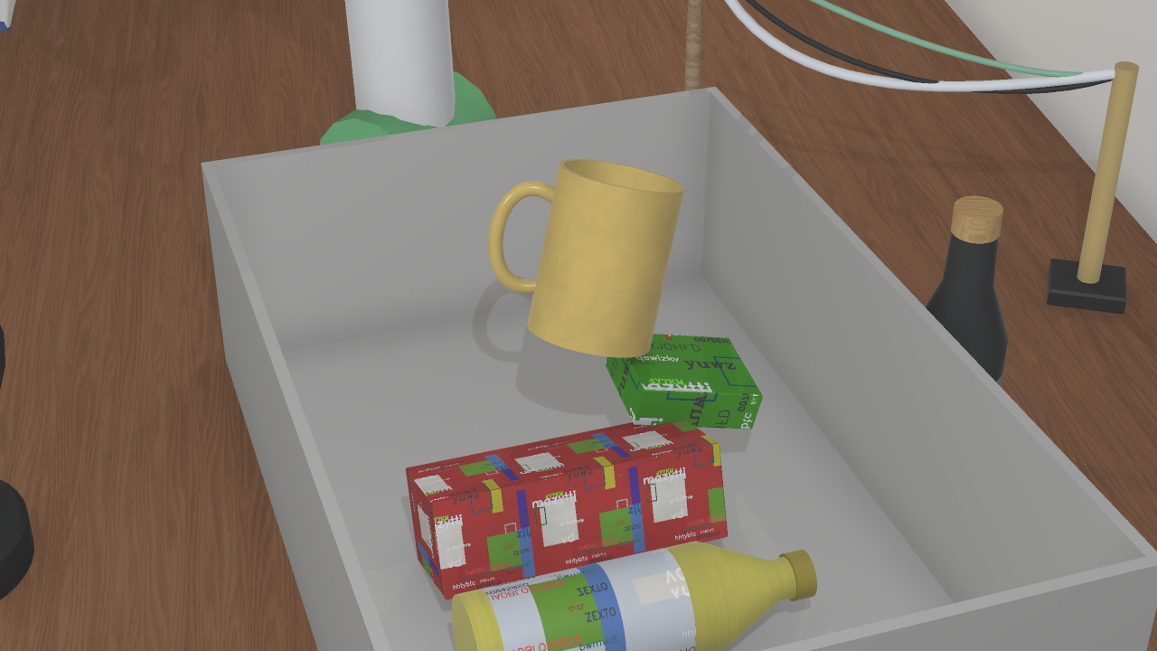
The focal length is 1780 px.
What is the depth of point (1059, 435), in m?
1.294
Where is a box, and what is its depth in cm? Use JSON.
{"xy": [687, 383], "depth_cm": 118.7}
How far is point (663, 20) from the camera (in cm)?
192.8
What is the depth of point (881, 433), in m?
1.196
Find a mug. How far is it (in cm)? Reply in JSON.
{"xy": [596, 256], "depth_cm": 114.2}
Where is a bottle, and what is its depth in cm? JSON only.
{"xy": [634, 602], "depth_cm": 104.4}
